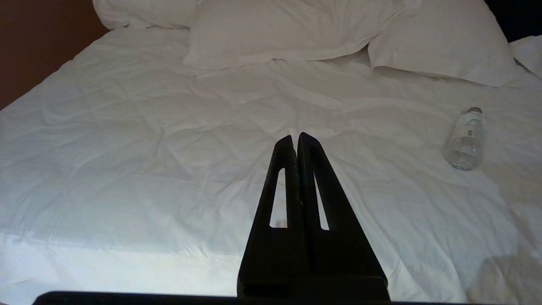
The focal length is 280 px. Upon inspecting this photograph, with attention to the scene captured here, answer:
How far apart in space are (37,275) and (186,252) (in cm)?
31.5

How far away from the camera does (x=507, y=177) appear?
1.832ft

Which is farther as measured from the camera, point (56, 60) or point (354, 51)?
point (56, 60)

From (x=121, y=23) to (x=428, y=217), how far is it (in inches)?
52.96

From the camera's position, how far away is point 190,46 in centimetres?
94.5

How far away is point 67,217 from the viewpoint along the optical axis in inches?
20.82

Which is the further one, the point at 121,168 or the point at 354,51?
the point at 354,51

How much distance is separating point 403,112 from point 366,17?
36.7 centimetres

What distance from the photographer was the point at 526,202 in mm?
518

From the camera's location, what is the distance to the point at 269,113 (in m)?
0.731

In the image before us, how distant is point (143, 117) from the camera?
73.0cm

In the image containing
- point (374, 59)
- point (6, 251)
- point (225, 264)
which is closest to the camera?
point (225, 264)

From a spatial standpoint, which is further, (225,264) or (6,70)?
(6,70)

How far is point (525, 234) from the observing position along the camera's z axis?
1.555 feet

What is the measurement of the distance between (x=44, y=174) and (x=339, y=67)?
2.775ft

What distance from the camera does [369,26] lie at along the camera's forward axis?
875 mm

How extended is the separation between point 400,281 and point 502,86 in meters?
0.712

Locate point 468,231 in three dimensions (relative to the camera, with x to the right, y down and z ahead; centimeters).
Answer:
(34.4, 13.1, 48.0)

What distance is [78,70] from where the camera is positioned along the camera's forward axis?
0.919 meters

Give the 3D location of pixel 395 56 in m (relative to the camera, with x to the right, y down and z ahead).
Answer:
(0.357, -0.289, 0.792)

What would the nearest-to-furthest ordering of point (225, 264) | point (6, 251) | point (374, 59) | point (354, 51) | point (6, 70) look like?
1. point (225, 264)
2. point (6, 251)
3. point (374, 59)
4. point (354, 51)
5. point (6, 70)

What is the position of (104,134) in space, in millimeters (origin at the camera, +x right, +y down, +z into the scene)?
(-419, -56, 683)

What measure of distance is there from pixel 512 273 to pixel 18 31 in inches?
81.42
